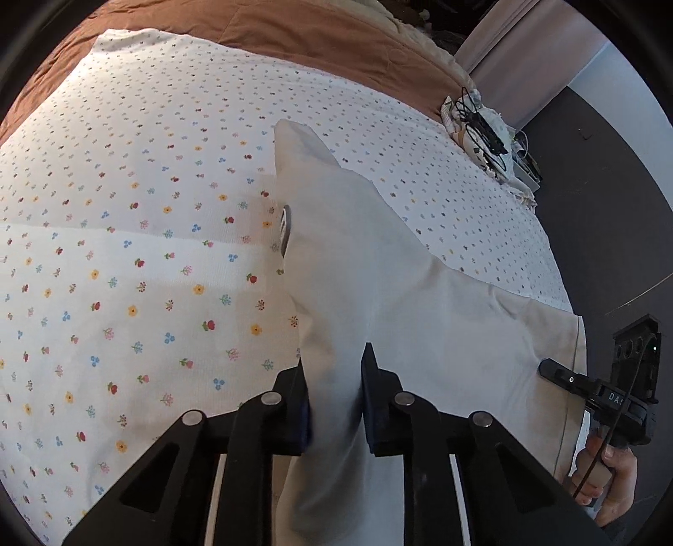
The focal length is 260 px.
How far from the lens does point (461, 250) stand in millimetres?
301

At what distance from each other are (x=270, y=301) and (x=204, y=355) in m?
0.059

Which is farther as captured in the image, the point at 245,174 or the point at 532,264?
the point at 532,264

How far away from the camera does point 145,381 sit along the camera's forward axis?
11.6 cm

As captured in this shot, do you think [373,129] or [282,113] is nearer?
[282,113]

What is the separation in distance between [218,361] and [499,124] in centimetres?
90.9

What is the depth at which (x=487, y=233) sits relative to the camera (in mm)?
360

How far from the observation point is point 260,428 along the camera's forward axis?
2.52 inches

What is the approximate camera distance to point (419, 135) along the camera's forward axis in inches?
16.79

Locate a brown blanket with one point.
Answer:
(294,38)

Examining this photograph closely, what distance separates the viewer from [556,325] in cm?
27.5

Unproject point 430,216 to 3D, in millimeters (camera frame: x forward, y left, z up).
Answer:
(303, -121, 85)

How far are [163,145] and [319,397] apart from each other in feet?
0.880

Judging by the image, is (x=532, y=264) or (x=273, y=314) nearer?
(x=273, y=314)

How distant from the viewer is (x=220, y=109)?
0.810ft

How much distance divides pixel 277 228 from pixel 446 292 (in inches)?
6.48

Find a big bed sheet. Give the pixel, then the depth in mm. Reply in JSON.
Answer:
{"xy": [126, 252], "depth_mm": 142}

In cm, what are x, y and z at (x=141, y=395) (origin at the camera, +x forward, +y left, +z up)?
(11.1, 11.3, -6.6)

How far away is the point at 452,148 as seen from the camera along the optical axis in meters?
0.471

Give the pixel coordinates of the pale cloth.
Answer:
(378, 269)
